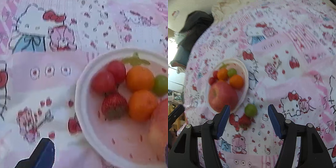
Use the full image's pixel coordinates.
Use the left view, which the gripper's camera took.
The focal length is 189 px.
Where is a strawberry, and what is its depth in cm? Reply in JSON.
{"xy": [114, 105], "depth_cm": 23.9}
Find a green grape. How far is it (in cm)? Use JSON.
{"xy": [161, 84], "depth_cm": 28.1}
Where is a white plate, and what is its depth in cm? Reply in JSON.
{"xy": [87, 123], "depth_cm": 22.8}
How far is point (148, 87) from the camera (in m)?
0.270
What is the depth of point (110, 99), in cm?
24.4
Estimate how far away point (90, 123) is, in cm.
23.5
